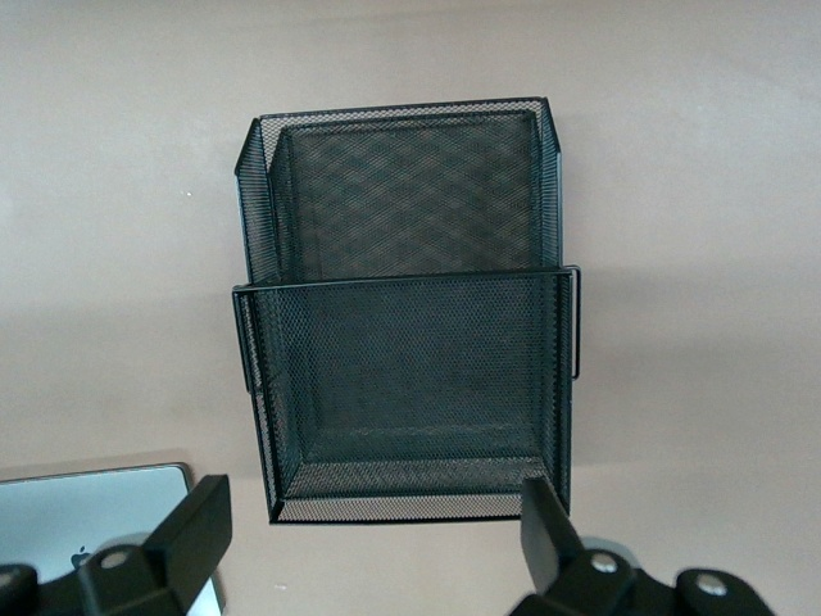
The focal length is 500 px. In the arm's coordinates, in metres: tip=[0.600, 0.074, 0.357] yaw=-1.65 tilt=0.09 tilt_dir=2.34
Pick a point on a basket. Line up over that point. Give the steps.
Basket: pixel (403, 321)
Going straight down, the gripper lands at: (420, 305)
Error right in the picture: about -0.018 m
Error up in the picture: about -0.017 m
Picture right, in the arm's axes = (cos(yaw), sin(yaw)) = (cos(-1.65), sin(-1.65)) = (-0.079, -0.997)
Picture up, in the arm's axes = (-sin(yaw), cos(yaw)) = (0.997, -0.079)
Move = error right * picture right + error up * picture up = -0.018 * (-0.079, -0.997) + (-0.017) * (0.997, -0.079) = (-0.016, 0.019) m
New position = tip + move = (0.600, 0.074) + (-0.016, 0.019) = (0.584, 0.093) m
Distance to move = sqrt((-0.016)^2 + 0.019^2) = 0.025 m
Lined up before the move (within 0.02 m)? 0.025 >= 0.02, so no
